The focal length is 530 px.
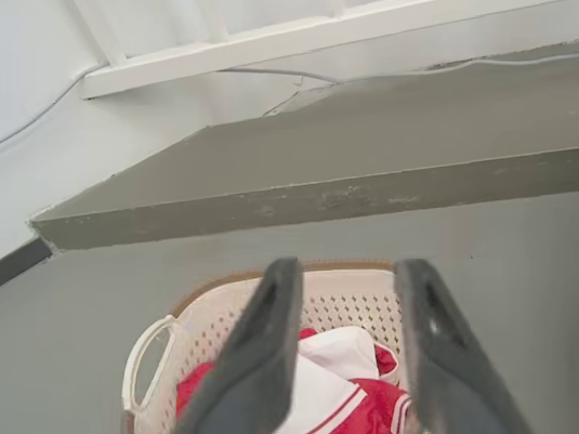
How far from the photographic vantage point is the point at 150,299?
834 mm

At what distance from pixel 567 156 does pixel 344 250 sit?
1.084ft

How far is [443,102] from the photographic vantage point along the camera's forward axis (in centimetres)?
86.8

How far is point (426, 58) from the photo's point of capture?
3.271ft

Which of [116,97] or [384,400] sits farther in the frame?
[116,97]

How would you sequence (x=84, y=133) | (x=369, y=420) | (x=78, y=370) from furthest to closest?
(x=84, y=133) → (x=78, y=370) → (x=369, y=420)

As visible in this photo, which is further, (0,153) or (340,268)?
(0,153)

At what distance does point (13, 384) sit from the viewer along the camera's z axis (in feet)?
2.583

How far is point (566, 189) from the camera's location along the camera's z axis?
0.710 meters

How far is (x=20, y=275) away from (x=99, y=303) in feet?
0.805

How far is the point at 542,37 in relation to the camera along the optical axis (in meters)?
0.917

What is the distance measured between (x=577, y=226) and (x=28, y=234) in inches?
36.15

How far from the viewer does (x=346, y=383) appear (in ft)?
1.739

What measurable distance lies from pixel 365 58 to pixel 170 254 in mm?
521

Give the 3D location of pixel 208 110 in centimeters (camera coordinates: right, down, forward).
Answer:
(-15.8, -21.3, 108.5)

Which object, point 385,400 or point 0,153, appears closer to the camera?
point 385,400

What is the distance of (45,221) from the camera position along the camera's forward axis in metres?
0.989

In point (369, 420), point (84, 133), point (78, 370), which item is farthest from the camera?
point (84, 133)

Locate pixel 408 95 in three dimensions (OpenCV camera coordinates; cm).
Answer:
(21.2, -21.4, 92.4)

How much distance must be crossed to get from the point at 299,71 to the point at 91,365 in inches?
25.64

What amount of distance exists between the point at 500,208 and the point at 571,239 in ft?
0.372

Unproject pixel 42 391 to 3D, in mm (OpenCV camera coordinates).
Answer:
(-343, 244, 759)

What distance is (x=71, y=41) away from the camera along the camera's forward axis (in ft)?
2.977
